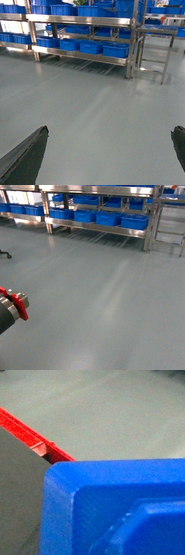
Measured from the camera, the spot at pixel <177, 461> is 9 cm away.
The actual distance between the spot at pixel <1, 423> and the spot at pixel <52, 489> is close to 50 cm.
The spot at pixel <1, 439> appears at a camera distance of 51 cm.
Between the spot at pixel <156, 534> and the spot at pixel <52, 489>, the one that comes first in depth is the spot at pixel <156, 534>.
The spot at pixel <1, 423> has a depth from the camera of 55 cm.
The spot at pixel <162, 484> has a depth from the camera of 8 cm.
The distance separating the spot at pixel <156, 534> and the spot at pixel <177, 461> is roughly 4 cm.
